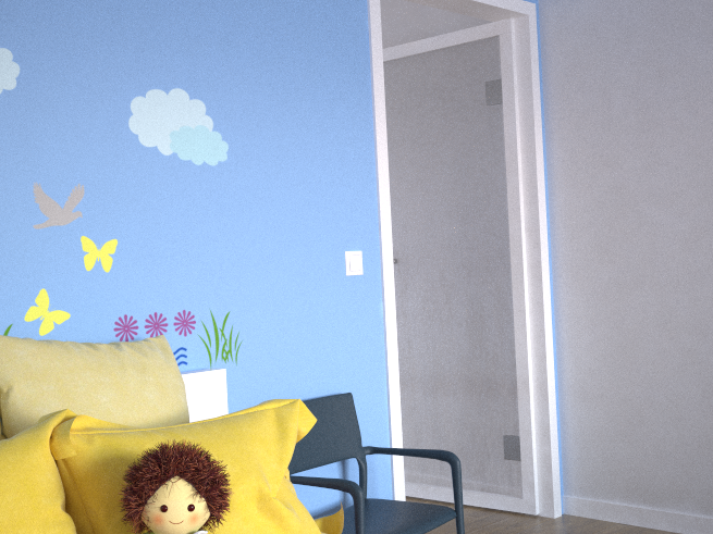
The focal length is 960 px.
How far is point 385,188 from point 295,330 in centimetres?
63

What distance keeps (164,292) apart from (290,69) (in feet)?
2.79

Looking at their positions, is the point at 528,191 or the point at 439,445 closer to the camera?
the point at 528,191

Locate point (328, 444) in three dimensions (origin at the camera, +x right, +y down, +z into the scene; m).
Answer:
(-0.09, 0.55, 2.98)

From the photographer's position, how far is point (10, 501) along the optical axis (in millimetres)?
1603

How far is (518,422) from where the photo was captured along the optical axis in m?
4.08

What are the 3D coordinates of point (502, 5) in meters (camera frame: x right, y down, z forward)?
(0.58, -1.04, 3.87)

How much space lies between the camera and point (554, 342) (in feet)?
13.4

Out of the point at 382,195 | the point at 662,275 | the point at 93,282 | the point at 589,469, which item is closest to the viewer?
the point at 93,282

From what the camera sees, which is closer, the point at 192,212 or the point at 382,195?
the point at 192,212

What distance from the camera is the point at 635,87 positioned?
12.5 feet

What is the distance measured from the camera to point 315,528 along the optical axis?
2035mm

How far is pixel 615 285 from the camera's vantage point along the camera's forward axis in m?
3.88

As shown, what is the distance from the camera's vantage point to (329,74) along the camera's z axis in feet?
10.3

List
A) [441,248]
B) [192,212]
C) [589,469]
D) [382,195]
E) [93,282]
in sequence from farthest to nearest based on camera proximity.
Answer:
[441,248] → [589,469] → [382,195] → [192,212] → [93,282]

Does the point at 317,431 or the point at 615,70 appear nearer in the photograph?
the point at 317,431

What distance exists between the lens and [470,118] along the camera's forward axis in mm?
4181

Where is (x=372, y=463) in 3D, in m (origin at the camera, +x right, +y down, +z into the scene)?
(0.05, 0.66, 3.23)

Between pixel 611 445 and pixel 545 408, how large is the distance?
29 centimetres

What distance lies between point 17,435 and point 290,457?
0.58 m

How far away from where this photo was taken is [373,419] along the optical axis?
128 inches

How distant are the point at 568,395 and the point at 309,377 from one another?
4.76 feet

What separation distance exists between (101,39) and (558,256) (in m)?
2.22
